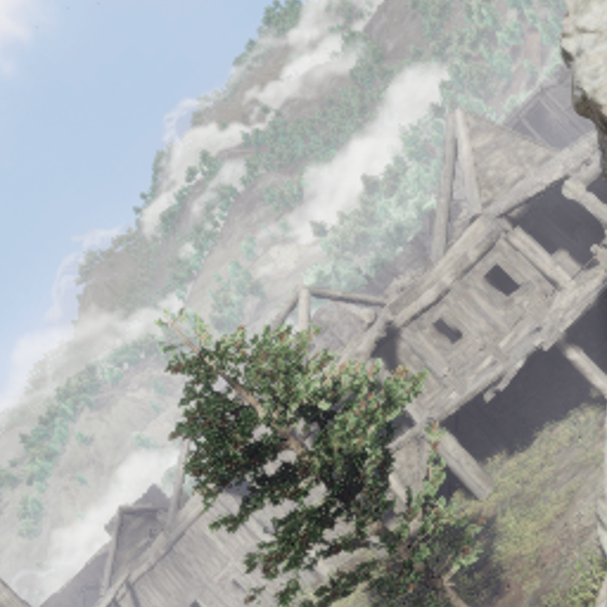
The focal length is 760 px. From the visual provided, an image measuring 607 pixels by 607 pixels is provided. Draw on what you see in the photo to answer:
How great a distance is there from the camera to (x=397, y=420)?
2422 cm

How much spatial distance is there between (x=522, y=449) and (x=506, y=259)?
5.55m

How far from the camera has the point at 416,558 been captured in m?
12.1

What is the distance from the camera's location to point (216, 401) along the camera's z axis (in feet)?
42.9

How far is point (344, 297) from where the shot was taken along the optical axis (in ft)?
102

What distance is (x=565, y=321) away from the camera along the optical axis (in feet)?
57.9

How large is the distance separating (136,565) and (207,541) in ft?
19.2

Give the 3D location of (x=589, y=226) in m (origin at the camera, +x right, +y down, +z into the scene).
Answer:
(8.92, -2.26, 23.33)

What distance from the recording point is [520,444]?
22.0 m

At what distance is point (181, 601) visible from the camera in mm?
34854

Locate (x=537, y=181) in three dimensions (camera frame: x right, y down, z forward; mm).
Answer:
(6085, -3027, 19637)

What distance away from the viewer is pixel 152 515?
4452 centimetres

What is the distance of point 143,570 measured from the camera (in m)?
35.6

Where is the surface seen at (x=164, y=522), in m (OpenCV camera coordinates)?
(-6.40, 10.47, 35.19)

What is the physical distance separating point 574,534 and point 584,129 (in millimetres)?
61671

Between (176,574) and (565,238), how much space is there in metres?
23.4

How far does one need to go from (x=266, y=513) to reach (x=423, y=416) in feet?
41.5
